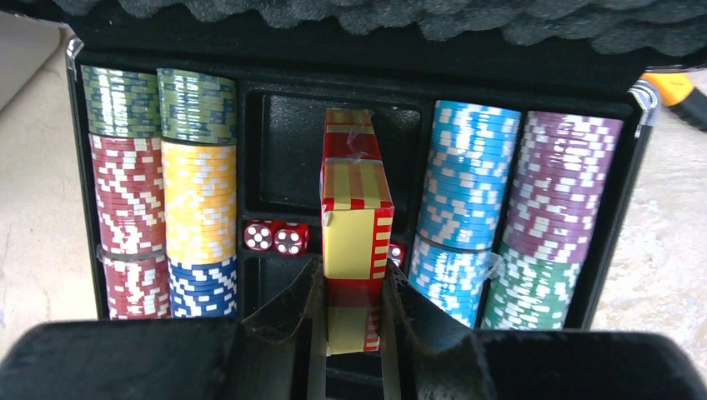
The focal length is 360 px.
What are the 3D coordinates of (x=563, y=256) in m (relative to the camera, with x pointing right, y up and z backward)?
(0.094, -0.024, -0.166)

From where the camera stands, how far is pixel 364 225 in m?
0.100

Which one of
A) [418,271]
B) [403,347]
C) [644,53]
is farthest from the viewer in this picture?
[418,271]

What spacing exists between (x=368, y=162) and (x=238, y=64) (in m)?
0.098

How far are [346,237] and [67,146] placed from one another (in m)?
0.252

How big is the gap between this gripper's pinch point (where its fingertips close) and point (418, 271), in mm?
52

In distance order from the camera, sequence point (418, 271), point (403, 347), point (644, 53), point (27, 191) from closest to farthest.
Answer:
point (403, 347)
point (644, 53)
point (418, 271)
point (27, 191)

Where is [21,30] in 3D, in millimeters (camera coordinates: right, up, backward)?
(-185, 95, -196)

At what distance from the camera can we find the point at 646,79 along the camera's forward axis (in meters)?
0.166

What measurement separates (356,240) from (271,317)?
3.2cm

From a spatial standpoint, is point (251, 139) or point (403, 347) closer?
point (403, 347)

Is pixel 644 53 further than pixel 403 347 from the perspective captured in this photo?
Yes

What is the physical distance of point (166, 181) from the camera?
0.193 meters

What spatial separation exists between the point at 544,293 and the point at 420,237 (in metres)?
0.065

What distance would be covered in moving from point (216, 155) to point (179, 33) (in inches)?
2.39

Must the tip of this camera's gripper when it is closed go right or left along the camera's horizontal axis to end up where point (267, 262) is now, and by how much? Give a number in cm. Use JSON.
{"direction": "left", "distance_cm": 5.8}

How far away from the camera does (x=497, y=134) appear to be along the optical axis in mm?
159

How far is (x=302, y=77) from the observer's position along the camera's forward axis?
16.9cm

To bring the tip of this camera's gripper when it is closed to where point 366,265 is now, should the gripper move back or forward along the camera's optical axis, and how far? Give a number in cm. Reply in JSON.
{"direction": "back", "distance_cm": 4.0}

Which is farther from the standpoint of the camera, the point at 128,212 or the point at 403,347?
the point at 128,212

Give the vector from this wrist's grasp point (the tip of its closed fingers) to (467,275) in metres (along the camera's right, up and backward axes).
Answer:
(0.055, -0.009, -0.030)

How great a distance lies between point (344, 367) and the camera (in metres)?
0.233

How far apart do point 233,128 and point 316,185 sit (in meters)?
0.054

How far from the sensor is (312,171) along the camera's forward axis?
20.8 centimetres

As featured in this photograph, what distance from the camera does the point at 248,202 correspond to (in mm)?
209

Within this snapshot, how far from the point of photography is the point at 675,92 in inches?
6.67

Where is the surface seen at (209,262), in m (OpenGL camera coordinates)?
(-0.085, -0.032, -0.204)
